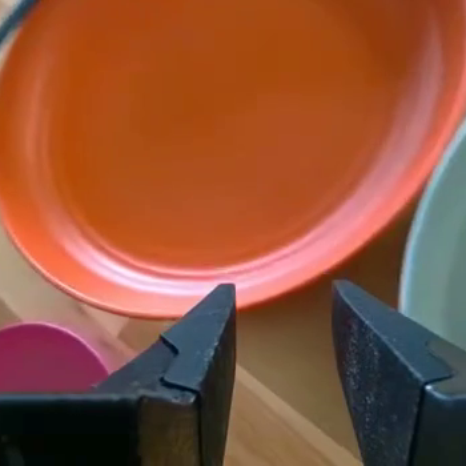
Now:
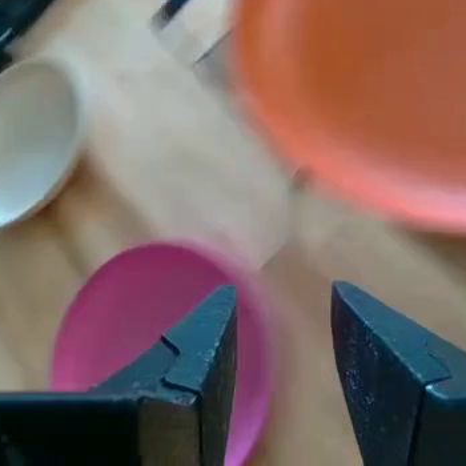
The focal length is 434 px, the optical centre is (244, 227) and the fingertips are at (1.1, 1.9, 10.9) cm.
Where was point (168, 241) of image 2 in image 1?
[30, 322]
